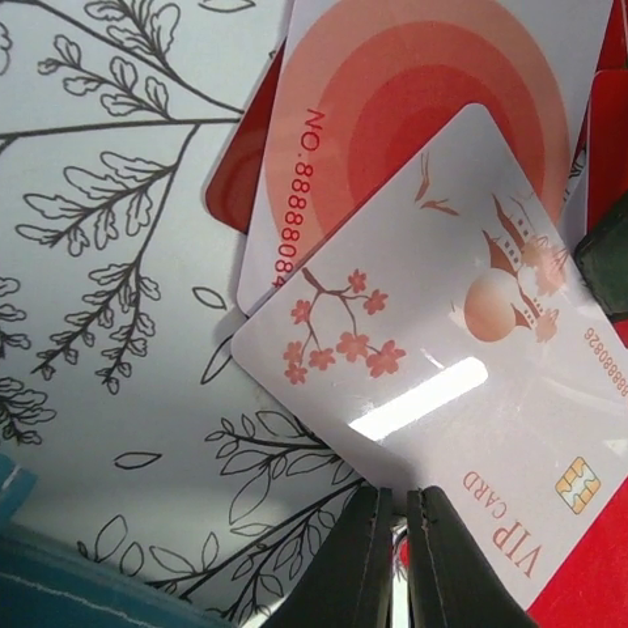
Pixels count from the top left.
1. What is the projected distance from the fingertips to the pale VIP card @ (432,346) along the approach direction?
The forward distance from the fingertips along the approach axis to the pale VIP card @ (432,346) is 1.1 cm.
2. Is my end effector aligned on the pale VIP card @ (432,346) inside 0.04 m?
Yes.
